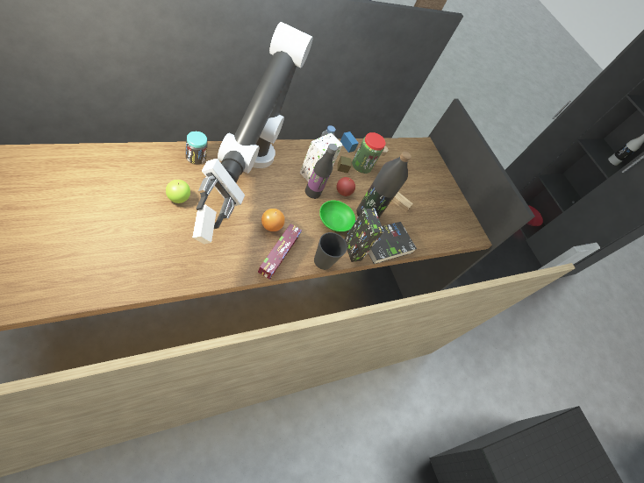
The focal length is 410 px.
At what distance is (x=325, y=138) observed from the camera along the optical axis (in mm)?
1395

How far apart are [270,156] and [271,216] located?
289 millimetres

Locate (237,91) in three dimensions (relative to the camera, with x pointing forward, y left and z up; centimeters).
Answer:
(159.2, 33.2, 58.7)

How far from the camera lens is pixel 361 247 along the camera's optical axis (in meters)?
1.28

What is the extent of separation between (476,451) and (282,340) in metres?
1.01

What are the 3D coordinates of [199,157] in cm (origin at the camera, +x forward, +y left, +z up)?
(134.9, 40.6, 28.0)

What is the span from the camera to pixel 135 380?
87.8cm

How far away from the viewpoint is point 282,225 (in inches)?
51.11

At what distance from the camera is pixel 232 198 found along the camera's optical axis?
1224mm

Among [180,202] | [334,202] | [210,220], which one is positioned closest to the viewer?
[210,220]

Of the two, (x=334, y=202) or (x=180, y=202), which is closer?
(x=180, y=202)

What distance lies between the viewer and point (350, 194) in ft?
4.84

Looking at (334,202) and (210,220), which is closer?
(210,220)

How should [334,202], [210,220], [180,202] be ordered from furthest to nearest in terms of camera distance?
1. [334,202]
2. [180,202]
3. [210,220]

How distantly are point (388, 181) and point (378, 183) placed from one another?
0.04 meters

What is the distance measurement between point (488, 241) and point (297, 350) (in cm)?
92.6

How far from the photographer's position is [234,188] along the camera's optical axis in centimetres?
122.5

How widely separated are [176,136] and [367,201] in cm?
86.3

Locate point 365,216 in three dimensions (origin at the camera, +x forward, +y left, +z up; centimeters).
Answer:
(124.1, -13.1, 7.6)

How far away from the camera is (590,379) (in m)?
2.28

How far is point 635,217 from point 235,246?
208.5cm

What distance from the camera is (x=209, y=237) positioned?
109.8 centimetres
